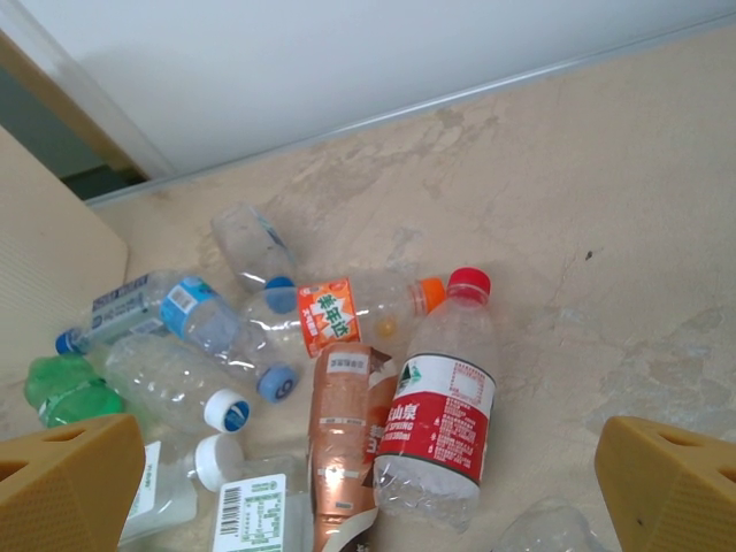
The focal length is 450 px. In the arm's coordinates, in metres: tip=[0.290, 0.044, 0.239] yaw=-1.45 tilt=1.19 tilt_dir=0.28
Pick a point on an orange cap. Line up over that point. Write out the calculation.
Orange cap: pixel (432, 286)
Spot straight below the gripper: below the image
Offset right in the image ≈ -0.025 m
Offset up in the image ≈ 0.186 m
Image right, in the arm's axes = (cos(yaw), sin(yaw)) = (cos(-1.45), sin(-1.45)) = (0.121, -0.993)
Image up, in the arm's axes = (-sin(yaw), cos(yaw)) = (0.993, 0.121)
Move = offset right × image right + offset up × image up = -0.025 × (0.121, -0.993) + 0.186 × (0.993, 0.121) = (0.182, 0.047) m
Target = tip + move = (0.290, 0.044) + (0.182, 0.047) = (0.472, 0.091) m
Length of the move = √(0.182² + 0.047²) = 0.188 m
Lined up before the move (within 0.02 m)? 0.188 ≥ 0.02, so no
